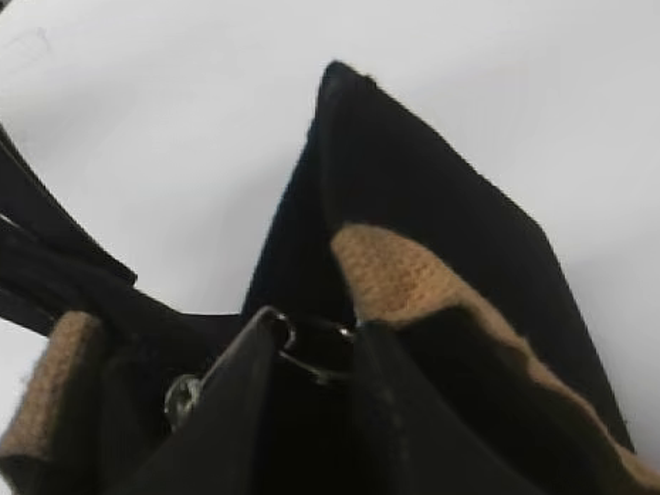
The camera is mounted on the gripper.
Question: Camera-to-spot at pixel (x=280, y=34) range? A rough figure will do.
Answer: ~42 cm

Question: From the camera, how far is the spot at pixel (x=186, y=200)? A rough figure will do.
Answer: ~39 cm

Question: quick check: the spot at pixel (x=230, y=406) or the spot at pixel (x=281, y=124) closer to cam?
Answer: the spot at pixel (x=230, y=406)

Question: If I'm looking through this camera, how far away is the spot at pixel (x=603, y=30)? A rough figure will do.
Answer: ~36 cm

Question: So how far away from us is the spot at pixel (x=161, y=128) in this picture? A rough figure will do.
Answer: ~42 cm

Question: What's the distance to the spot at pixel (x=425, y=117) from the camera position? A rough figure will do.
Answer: ~37 cm

